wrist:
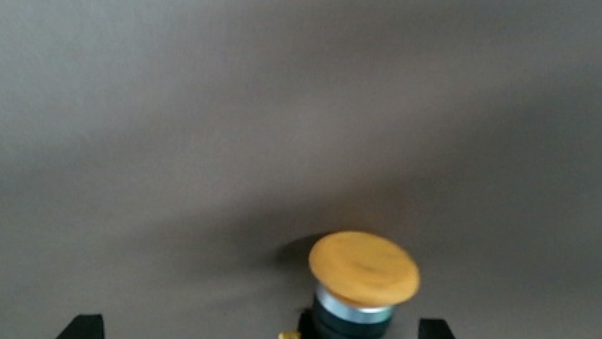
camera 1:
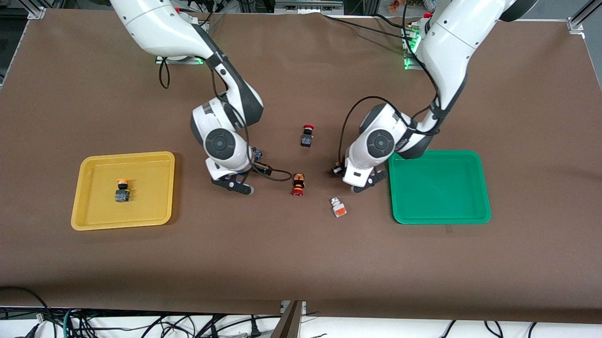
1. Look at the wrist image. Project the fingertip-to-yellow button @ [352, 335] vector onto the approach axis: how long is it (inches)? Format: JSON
{"estimate_in": 0.9}
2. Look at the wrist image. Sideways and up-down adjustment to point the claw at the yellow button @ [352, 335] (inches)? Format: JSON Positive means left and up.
{"left_in": -1.1, "up_in": -0.5}
